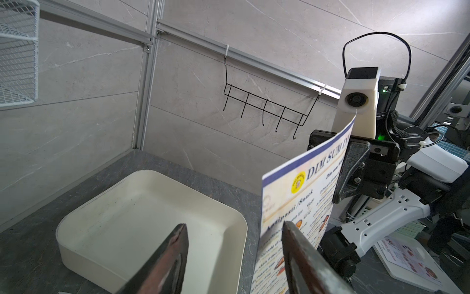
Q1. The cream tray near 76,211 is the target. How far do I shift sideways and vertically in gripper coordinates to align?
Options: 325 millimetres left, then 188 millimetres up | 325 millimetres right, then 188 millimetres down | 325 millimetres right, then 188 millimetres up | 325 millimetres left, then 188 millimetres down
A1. 325 millimetres left, then 188 millimetres down

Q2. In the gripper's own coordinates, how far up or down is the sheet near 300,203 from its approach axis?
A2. 4 millimetres up

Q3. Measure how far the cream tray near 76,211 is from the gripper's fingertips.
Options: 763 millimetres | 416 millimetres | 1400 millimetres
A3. 416 millimetres

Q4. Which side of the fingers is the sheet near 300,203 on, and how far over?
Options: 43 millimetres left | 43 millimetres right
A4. 43 millimetres right

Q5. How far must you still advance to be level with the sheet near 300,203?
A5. 17 millimetres

